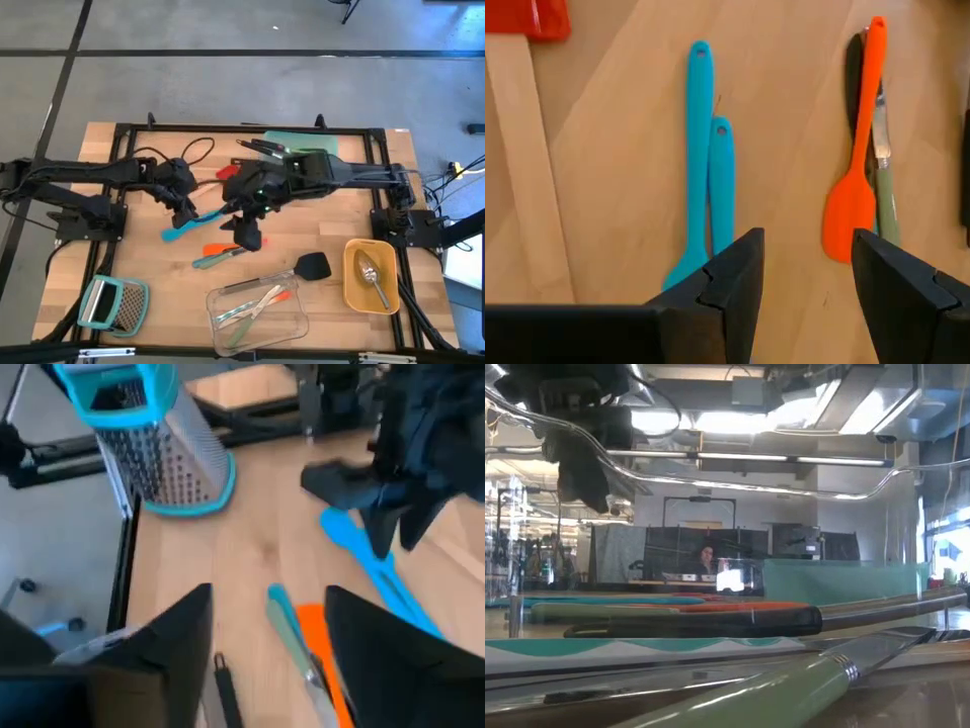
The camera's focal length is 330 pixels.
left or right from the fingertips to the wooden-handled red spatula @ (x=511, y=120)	left
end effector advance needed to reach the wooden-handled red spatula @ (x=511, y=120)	7.8 centimetres
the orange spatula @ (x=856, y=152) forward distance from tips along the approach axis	15.4 centimetres
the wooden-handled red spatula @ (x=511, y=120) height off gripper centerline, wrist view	2.8 centimetres up
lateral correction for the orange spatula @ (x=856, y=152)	5.1 centimetres to the right
